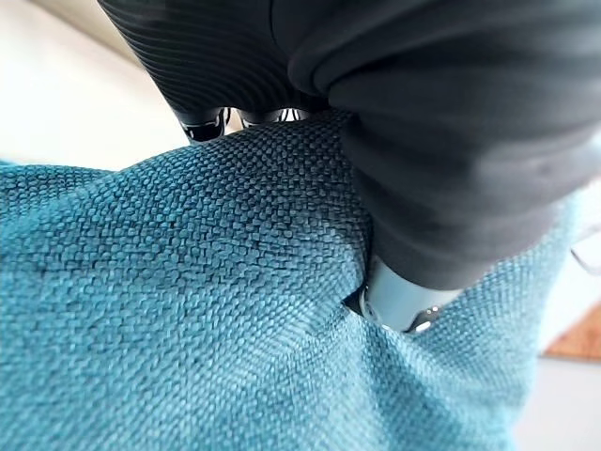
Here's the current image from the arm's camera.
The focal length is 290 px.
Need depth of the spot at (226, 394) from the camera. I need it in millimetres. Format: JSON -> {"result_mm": 81}
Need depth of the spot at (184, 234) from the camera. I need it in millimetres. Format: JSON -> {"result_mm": 72}
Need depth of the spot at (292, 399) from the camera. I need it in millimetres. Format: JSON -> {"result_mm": 89}
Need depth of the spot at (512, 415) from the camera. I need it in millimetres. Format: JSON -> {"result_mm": 104}
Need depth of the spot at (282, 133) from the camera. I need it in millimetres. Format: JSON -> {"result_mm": 82}
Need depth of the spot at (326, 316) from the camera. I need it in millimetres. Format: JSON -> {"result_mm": 86}
